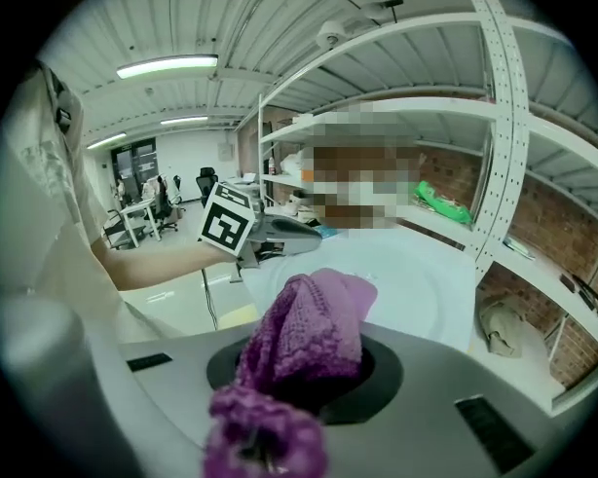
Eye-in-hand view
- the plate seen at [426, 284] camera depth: 0.176 metres
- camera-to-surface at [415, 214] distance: 0.460 metres
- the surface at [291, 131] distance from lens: 1.009 metres
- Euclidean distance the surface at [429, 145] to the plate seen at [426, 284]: 1.117 metres
